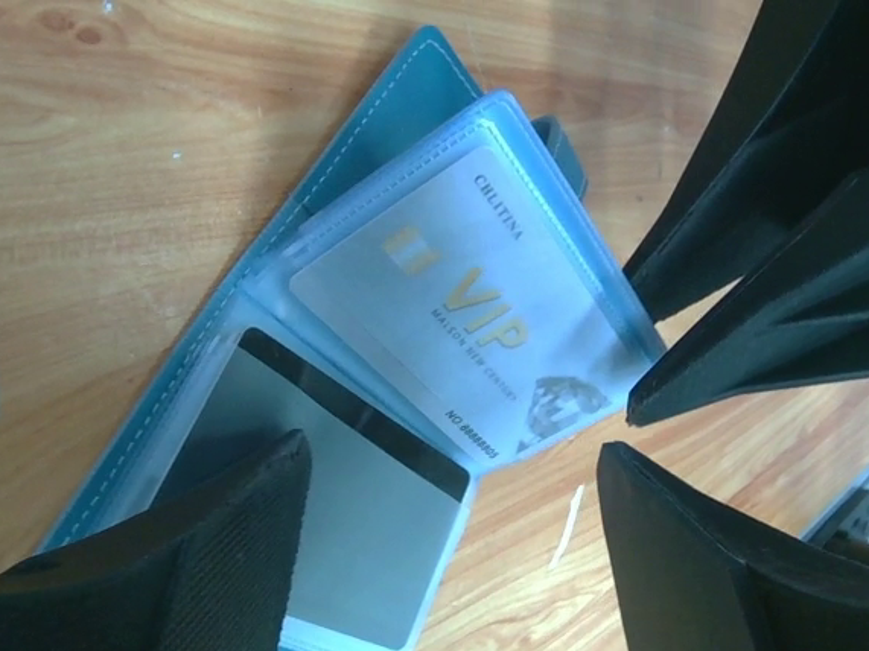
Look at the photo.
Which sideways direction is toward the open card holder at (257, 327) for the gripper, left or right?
left
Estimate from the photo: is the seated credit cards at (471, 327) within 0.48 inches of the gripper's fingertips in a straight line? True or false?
false
